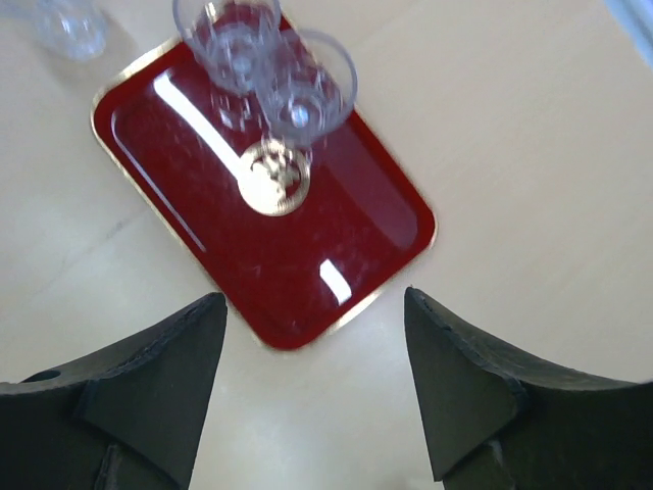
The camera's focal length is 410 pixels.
From the jaws, the gold emblem is off to the left as seen in the photo.
The vertical direction in the picture that takes the gold emblem to the dark red tray at (300, 271) is down.
The gripper is, relative to the dark red tray at (300, 271) in this image, on the right.
